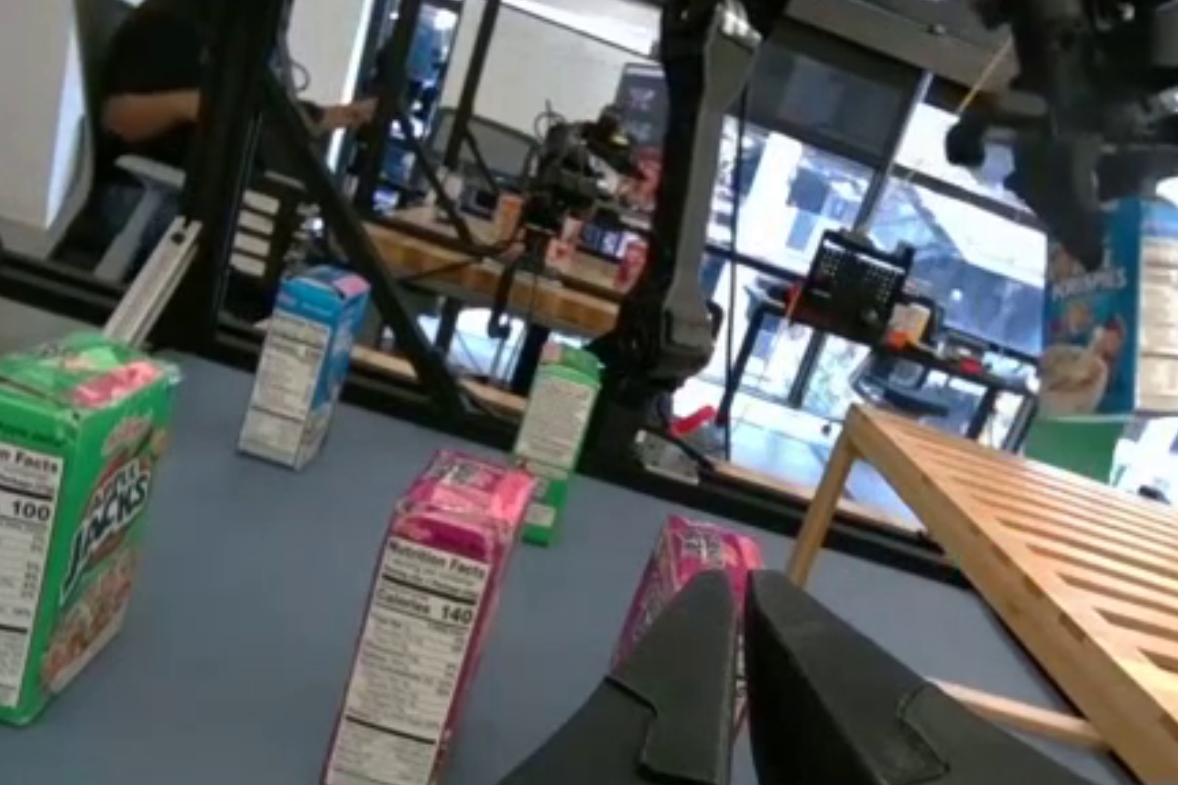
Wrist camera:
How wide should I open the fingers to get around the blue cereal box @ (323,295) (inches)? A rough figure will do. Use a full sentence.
The true width of the blue cereal box @ (323,295) is 2 inches.
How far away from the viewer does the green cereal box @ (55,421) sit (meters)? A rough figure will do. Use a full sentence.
The distance between the lens and the green cereal box @ (55,421) is 0.27 meters.
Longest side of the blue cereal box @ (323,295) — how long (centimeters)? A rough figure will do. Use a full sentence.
Measured end to end, the blue cereal box @ (323,295) is approximately 13 centimeters.
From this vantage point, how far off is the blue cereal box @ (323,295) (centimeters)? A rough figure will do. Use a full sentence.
Measured from the camera, the blue cereal box @ (323,295) is 55 centimeters away.
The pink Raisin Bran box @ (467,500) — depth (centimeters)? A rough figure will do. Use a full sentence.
From the lens, the pink Raisin Bran box @ (467,500) is about 31 centimeters away.
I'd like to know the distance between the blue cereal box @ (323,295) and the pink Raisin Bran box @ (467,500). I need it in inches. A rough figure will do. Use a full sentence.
The segment joining the blue cereal box @ (323,295) and the pink Raisin Bran box @ (467,500) has a length of 12 inches.
